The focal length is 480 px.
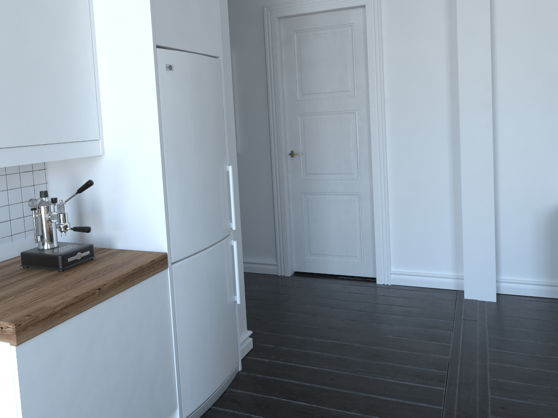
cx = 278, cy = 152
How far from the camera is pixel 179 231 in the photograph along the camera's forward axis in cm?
225

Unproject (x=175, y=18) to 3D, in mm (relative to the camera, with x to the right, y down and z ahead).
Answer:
(-492, -631, 2273)

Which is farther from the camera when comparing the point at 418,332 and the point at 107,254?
the point at 418,332

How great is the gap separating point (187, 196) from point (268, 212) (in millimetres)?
2224

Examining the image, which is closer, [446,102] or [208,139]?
[208,139]

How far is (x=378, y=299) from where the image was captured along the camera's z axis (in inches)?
148

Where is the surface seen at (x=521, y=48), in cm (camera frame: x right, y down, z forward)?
(180, -77, 356)

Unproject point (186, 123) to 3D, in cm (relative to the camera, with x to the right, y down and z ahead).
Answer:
(-44, -14, 231)

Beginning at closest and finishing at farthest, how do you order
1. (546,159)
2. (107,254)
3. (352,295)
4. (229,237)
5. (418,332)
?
1. (107,254)
2. (229,237)
3. (418,332)
4. (546,159)
5. (352,295)

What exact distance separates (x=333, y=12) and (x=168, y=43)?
2254mm

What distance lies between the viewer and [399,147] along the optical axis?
3962 millimetres

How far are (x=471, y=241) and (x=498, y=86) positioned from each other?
1.19m

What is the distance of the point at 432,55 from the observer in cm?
380

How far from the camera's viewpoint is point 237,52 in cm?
445

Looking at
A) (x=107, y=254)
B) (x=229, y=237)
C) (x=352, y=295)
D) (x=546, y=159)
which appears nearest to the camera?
(x=107, y=254)

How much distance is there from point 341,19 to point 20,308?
3321mm

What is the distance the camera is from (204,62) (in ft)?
8.09

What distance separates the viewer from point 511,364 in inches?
107

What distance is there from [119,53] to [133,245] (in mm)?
893

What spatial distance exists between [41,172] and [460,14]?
2967 millimetres

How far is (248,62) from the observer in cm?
442

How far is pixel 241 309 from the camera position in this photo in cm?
298
